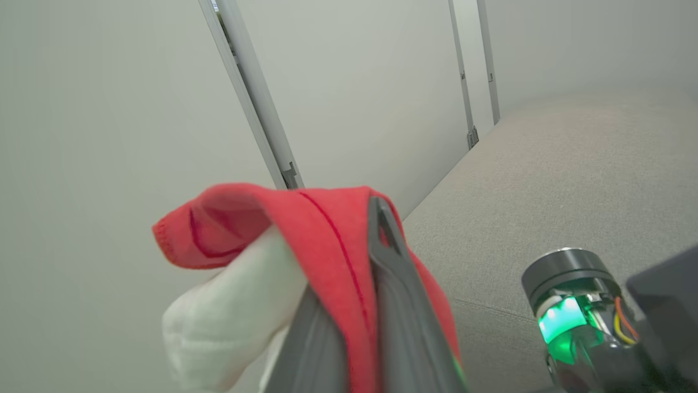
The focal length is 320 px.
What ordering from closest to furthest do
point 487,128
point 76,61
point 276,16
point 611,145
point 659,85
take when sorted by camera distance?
point 76,61 < point 611,145 < point 276,16 < point 659,85 < point 487,128

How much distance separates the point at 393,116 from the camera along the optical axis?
1057mm

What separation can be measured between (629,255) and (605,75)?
1.03m

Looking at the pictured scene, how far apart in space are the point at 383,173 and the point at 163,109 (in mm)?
650

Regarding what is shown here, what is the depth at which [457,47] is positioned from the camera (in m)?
1.39

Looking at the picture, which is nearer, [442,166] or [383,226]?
[383,226]

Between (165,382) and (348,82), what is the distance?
794 millimetres

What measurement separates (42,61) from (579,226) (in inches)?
31.29

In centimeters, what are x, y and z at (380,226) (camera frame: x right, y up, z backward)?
(0.9, -0.8, -8.8)

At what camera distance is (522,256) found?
43.0 centimetres

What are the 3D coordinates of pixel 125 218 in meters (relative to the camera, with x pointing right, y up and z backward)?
(-0.355, -0.035, -0.516)

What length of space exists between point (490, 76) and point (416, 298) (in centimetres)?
155.0

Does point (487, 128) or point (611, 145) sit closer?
point (611, 145)

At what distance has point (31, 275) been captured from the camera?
0.43m

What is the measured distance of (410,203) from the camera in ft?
3.84

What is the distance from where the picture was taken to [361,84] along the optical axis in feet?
3.04

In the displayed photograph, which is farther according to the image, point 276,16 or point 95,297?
point 276,16

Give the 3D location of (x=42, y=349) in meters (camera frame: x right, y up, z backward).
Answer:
(-0.428, -0.213, -0.445)

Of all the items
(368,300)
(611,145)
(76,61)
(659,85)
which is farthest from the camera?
(659,85)

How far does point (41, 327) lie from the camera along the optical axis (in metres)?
0.44

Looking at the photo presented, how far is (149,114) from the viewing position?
20.96 inches

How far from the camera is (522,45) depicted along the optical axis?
1.18 metres
